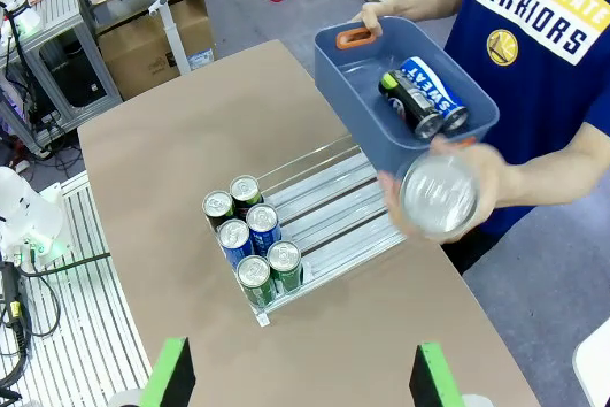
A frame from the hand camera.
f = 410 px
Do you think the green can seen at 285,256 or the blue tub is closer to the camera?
the blue tub
